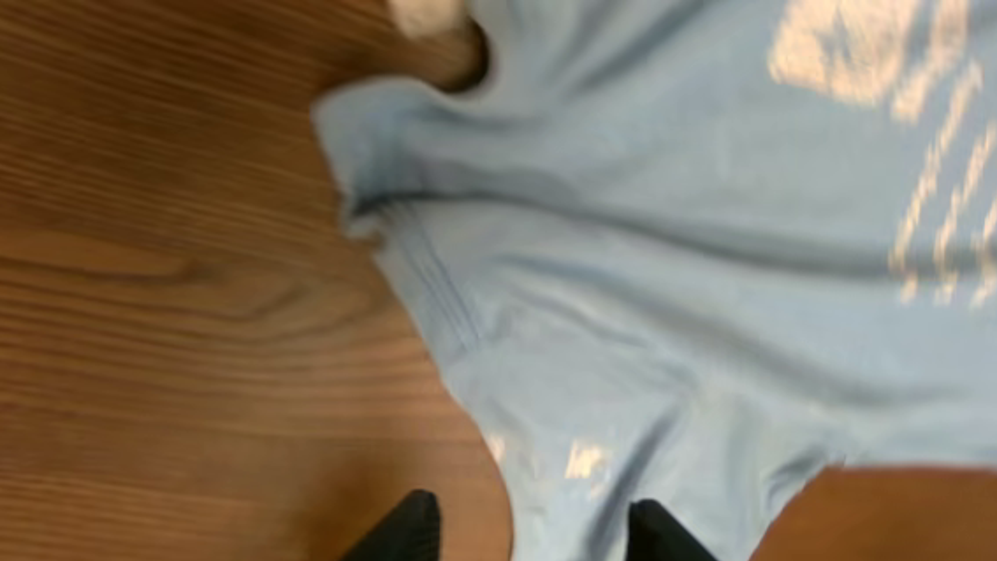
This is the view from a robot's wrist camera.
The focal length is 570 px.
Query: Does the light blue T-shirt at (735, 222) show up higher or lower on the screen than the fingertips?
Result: higher
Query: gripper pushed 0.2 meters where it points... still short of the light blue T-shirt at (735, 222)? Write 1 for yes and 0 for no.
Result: 0
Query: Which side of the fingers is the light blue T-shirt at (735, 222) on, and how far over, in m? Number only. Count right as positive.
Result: 0.082
